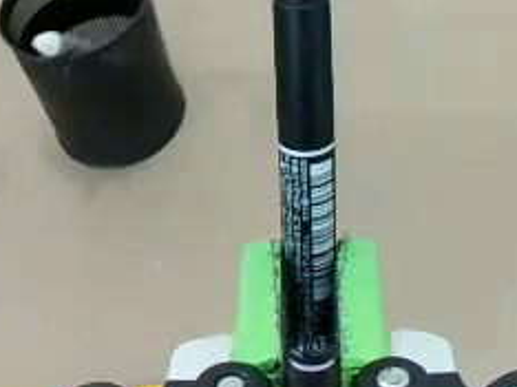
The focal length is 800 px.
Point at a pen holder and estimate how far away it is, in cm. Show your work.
Pixel: (100, 76)
Edge pixels: (28, 79), (161, 38)
Size in the image = √((161 - 28)² + (79 - 38)²) = 139 px
Physical size ≈ 7.2 cm
Distance from the camera = focal length · physical size / size in the image = 800 · 7.2 / 139 = 41.4 cm
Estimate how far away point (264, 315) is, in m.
0.12
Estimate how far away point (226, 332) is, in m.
0.38
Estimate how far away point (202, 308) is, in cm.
39.0
